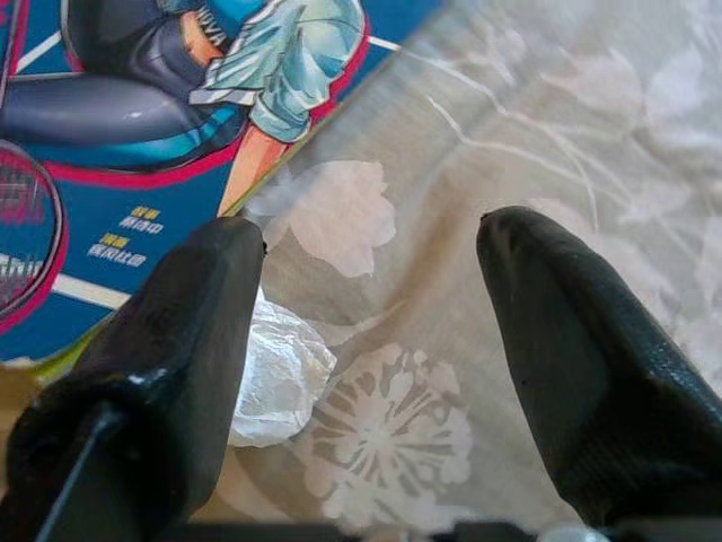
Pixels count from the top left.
What distance separates the surface at (x=373, y=459) from the surface at (x=163, y=27)? Report lengths in centimetres. No need to be exact. Write numbers in words.
Fourteen centimetres.

Determine whether the surface at (x=324, y=169) is positioned farther from the camera than the surface at (x=698, y=85).
Nope.

Checking: how far is the surface at (x=163, y=27) from my camera right now? Report lengths in centimetres. No need to be exact. Write numbers in words.
Twelve centimetres.

How far back from the lens is the surface at (x=240, y=373)? Report lengths in centimetres. No need to be exact. Write numbers in words.
Nine centimetres.

Tell me the distance between the surface at (x=240, y=373) and the surface at (x=698, y=85). Report lengths in centimetres. No need to be exact. Write numbers in words.
Twenty-two centimetres.

From where this photo was taken, how far away is the surface at (x=373, y=459)? Report lengths in centimetres. No need to be exact. Write numbers in words.
Thirteen centimetres.

The surface at (x=132, y=227) is how far from the camera? Report lengths in centimetres. No need to be exact. Write numbers in words.
Eleven centimetres.

